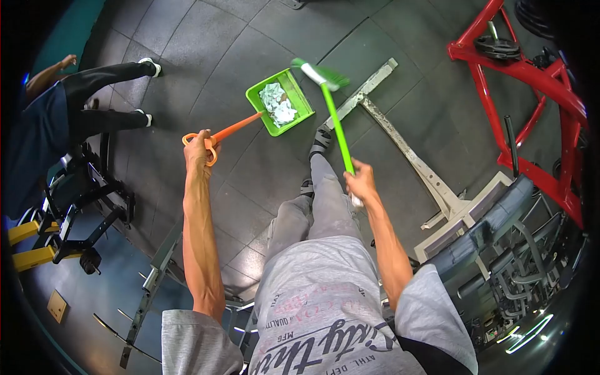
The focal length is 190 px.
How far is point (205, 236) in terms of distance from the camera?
337 mm

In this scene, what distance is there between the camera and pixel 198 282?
11.70 inches

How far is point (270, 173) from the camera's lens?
133.4 centimetres

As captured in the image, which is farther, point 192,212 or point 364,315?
point 192,212

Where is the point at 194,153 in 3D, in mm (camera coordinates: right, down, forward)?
(-215, -76, 346)

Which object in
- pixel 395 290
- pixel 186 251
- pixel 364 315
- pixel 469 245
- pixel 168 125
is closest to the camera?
pixel 364 315

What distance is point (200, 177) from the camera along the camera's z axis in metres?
0.35

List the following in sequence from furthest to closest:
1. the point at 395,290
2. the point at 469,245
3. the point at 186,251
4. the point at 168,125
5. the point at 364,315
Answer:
1. the point at 168,125
2. the point at 469,245
3. the point at 395,290
4. the point at 186,251
5. the point at 364,315

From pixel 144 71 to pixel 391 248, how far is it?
1.71m

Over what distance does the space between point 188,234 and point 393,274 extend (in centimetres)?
44.2

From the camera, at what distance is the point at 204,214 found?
0.35m

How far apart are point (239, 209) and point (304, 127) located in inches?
32.48

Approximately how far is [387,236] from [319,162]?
2.403ft

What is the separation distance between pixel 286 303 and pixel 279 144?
1.04 metres

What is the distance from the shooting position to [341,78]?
0.93 meters

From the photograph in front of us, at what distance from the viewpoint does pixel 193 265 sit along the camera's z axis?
0.30 meters

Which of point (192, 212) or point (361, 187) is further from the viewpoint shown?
point (361, 187)

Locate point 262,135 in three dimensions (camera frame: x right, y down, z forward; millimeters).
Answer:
(-234, -346, 1162)

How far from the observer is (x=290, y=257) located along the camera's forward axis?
1.545ft

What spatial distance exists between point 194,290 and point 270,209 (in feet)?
3.93

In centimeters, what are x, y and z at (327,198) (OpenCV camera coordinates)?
(10.7, 2.9, 74.8)

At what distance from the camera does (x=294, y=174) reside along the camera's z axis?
1.33m

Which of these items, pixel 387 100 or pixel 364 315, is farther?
pixel 387 100
